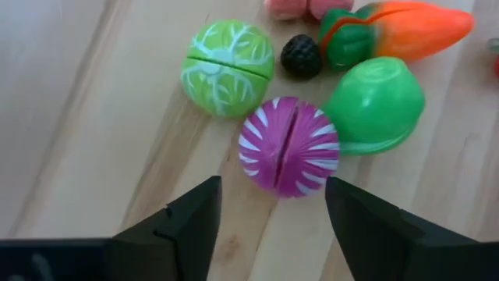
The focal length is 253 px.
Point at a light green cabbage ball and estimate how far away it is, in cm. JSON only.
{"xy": [226, 68], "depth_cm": 12.1}
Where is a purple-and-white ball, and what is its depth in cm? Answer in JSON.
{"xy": [289, 146], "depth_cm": 12.2}
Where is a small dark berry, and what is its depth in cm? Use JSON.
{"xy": [301, 56], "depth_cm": 14.9}
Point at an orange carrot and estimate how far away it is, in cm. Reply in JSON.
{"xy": [406, 31], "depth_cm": 14.1}
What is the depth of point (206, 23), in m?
0.16
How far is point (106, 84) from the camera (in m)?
0.15
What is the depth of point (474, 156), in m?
0.18
